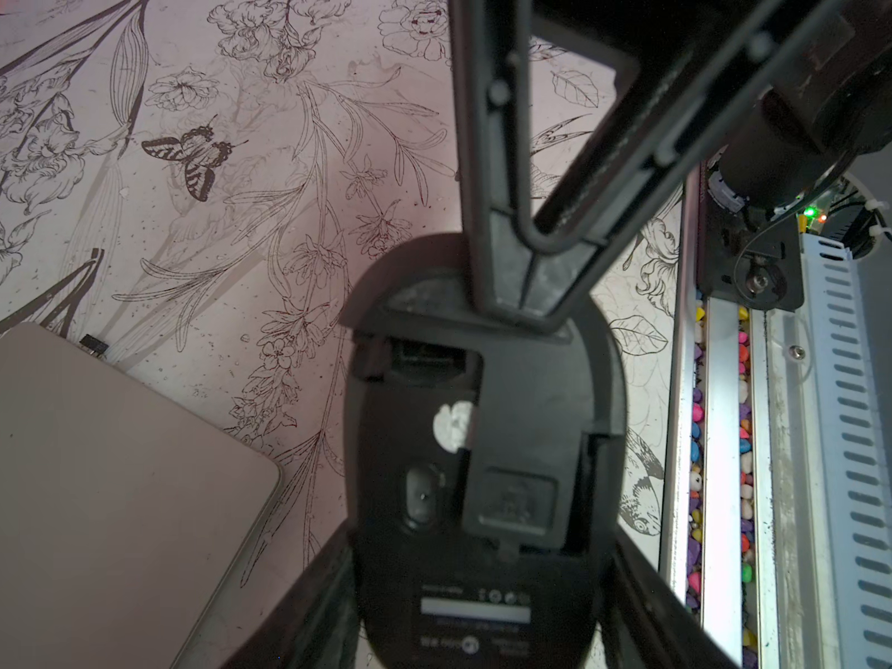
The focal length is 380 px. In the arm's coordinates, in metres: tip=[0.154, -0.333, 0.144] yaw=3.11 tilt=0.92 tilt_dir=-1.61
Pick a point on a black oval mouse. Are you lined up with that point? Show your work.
Black oval mouse: at (520, 417)
Going straight down, the gripper lands at: (482, 540)
Gap right in the picture ≈ 0.007 m
Gap up in the picture ≈ 0.020 m
Picture right, in the arm's axes = (cos(yaw), sin(yaw)) = (cos(3.11), sin(3.11)) = (-1.000, 0.032)
Picture up, in the arm's axes = (-sin(yaw), cos(yaw)) = (-0.032, -1.000)
Move = gap right * picture right + gap up * picture up = 0.007 * (-1.000, 0.032) + 0.020 * (-0.032, -1.000) = (-0.008, -0.020) m
Target = tip + move = (0.154, -0.333) + (-0.008, -0.020) = (0.146, -0.353) m
Distance to move = sqrt((-0.008)^2 + (-0.020)^2) = 0.022 m
Lined up (within 0.02 m)? 0.022 >= 0.02, so no
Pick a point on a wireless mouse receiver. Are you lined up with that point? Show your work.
Wireless mouse receiver: at (427, 360)
Going straight down, the gripper lands at: (482, 540)
Gap right in the picture ≈ -0.011 m
Gap up in the picture ≈ 0.031 m
Picture right, in the arm's axes = (cos(yaw), sin(yaw)) = (cos(3.11), sin(3.11)) = (-1.000, 0.032)
Picture up, in the arm's axes = (-sin(yaw), cos(yaw)) = (-0.032, -1.000)
Move = gap right * picture right + gap up * picture up = -0.011 * (-1.000, 0.032) + 0.031 * (-0.032, -1.000) = (0.010, -0.031) m
Target = tip + move = (0.154, -0.333) + (0.010, -0.031) = (0.164, -0.364) m
Distance to move = sqrt(0.010^2 + (-0.031)^2) = 0.033 m
Lined up (within 0.02 m)? 0.033 >= 0.02, so no
